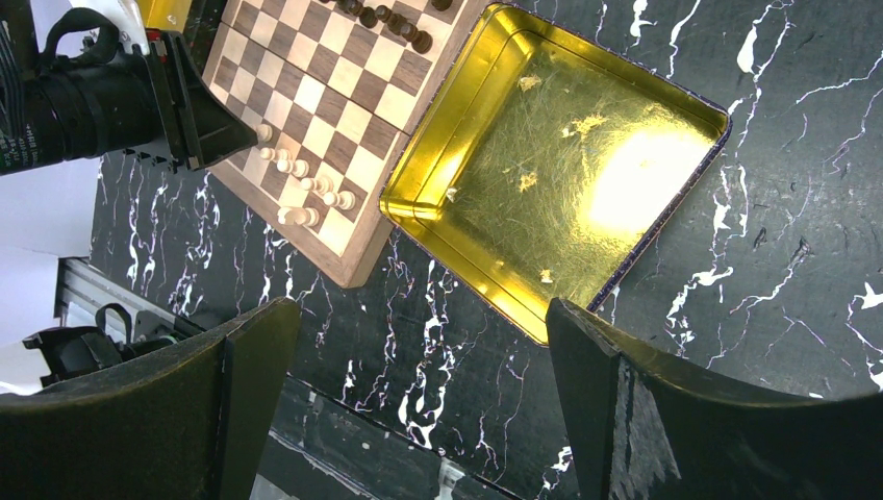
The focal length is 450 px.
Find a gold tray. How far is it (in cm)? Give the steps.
Location: (562, 148)
Edges: (428, 108), (652, 238)
Span in pixels = √((652 - 428)² + (238 - 108)²) = 259 px
Real span ≈ 17.1 cm
Depth = focal length · real span / span in pixels = 450 · 17.1 / 259 = 29.7 cm
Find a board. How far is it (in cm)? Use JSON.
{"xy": [313, 75], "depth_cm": 40.7}
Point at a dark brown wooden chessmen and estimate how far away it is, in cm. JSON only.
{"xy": [414, 35], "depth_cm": 35.0}
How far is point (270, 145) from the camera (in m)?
0.436
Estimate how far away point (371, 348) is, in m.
0.413
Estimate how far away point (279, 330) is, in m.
0.133
